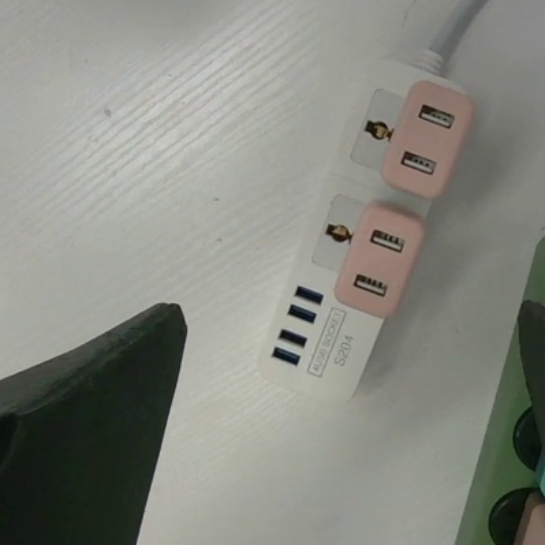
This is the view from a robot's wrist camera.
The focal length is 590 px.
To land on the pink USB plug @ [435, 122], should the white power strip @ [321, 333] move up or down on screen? up
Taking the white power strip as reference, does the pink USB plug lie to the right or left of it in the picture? right
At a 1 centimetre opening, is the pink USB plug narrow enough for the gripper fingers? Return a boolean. False
